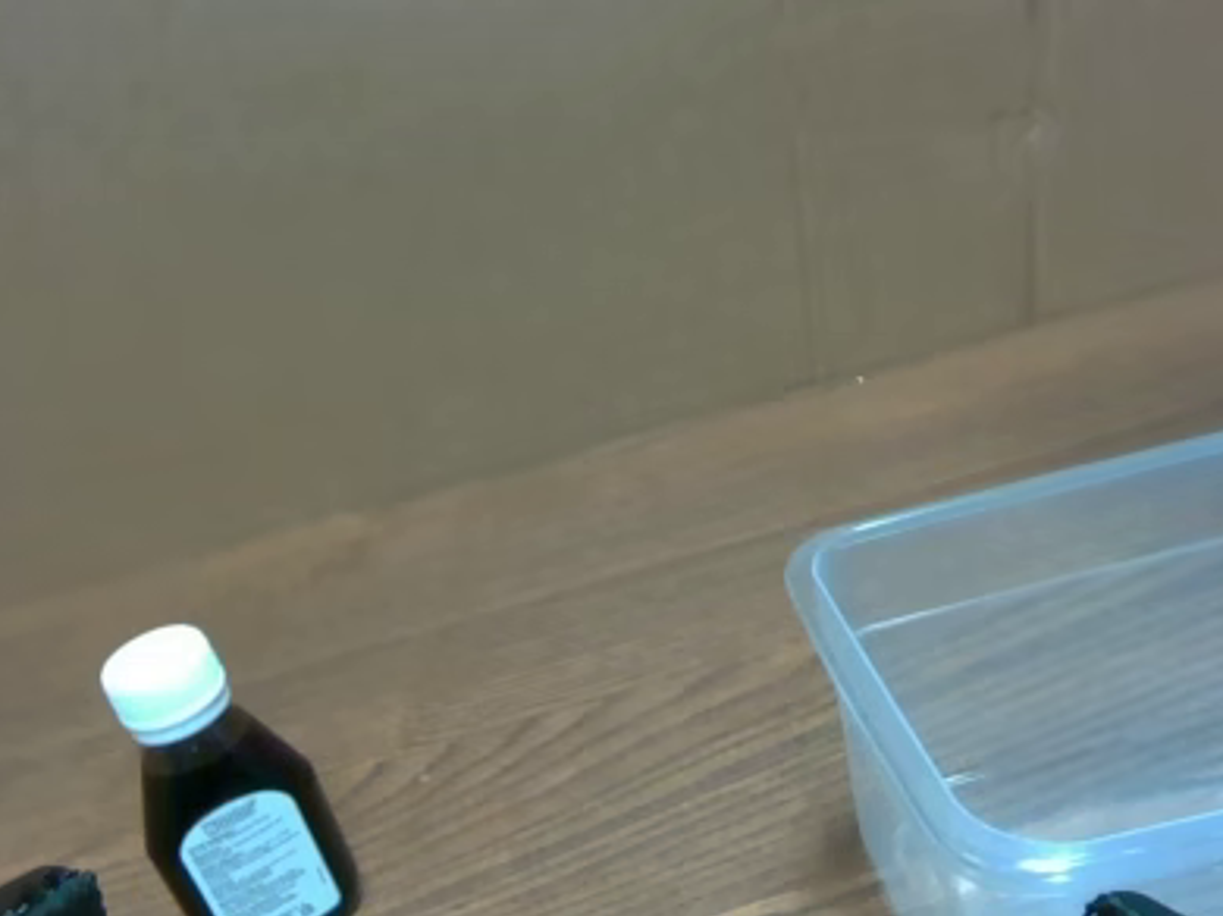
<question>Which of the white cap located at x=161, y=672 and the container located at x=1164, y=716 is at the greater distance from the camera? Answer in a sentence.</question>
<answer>From the camera's viewpoint, the farther of the white cap located at x=161, y=672 and the container located at x=1164, y=716 is the container.</answer>
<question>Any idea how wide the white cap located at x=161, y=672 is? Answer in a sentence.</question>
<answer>To fit around the white cap located at x=161, y=672, the fingers should spread 3.0 centimeters.</answer>
